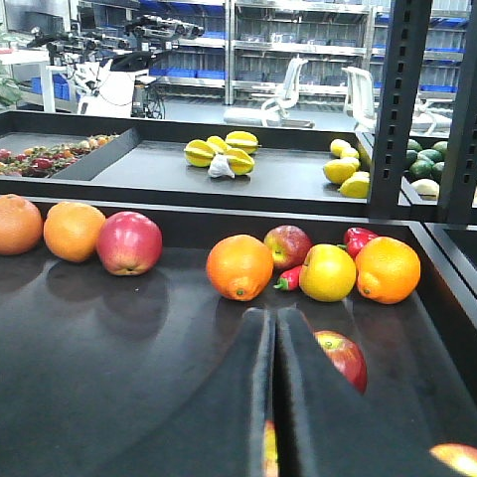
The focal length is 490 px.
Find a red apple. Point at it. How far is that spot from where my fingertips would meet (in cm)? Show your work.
Where the fingertips would meet: pixel (272, 347), depth: about 12.0 cm
Red apple: pixel (130, 238), depth: about 72.4 cm
Ahead = object depth - fingertip depth = 72.4 - 12.0 = 60.4 cm
Right of the fingertips: about -20.8 cm
Down from the fingertips: about -0.9 cm
Straight-line distance = sqrt(ahead^2 + right^2 + down^2) = sqrt(60.4^2 + (-20.8)^2 + (-0.9)^2) = 63.9 cm
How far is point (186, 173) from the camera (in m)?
1.312
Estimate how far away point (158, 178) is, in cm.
125.8
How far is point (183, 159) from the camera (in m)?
1.444
